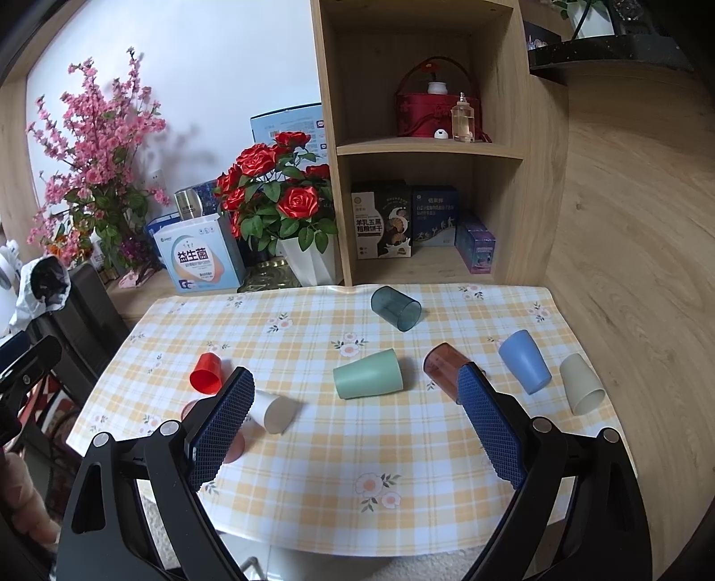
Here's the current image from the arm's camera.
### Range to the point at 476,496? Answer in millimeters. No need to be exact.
around 283 millimeters

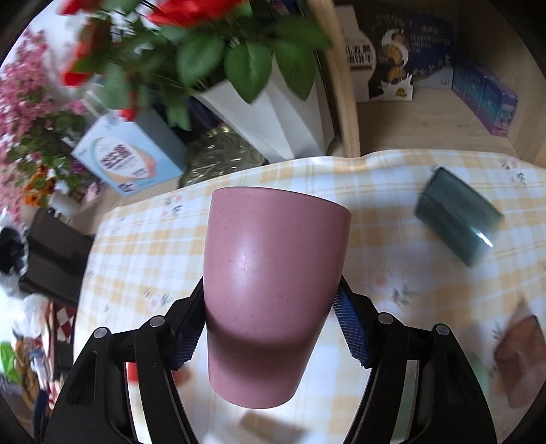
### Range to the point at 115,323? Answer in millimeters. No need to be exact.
around 290 millimeters

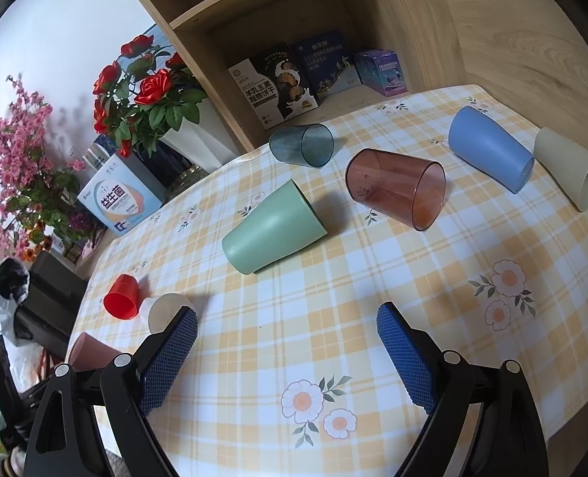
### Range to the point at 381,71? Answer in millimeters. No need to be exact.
around 459 millimeters

